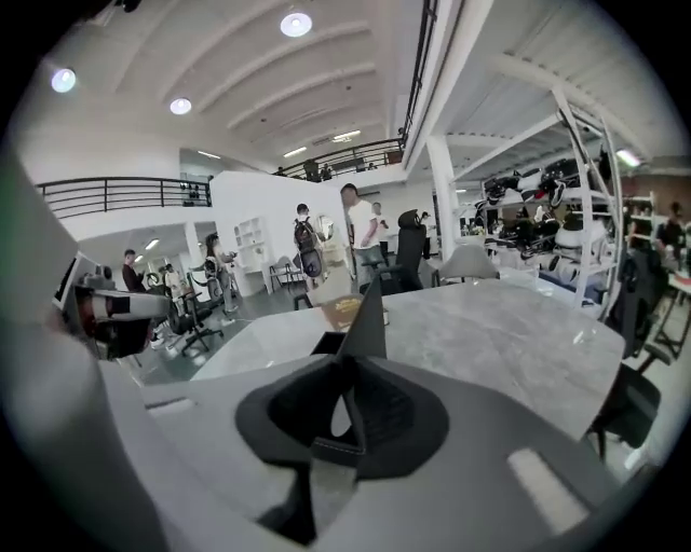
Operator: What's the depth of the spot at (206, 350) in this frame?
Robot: 1.66 m.
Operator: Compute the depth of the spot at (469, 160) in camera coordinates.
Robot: 3.22 m.
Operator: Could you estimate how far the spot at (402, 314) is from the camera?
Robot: 0.53 m.
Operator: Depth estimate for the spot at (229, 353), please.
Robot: 0.45 m.
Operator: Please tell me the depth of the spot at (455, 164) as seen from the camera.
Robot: 3.64 m.
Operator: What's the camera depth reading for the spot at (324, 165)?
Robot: 4.90 m.
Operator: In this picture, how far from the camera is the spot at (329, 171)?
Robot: 4.89 m.
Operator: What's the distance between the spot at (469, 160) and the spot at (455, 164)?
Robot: 0.46 m.
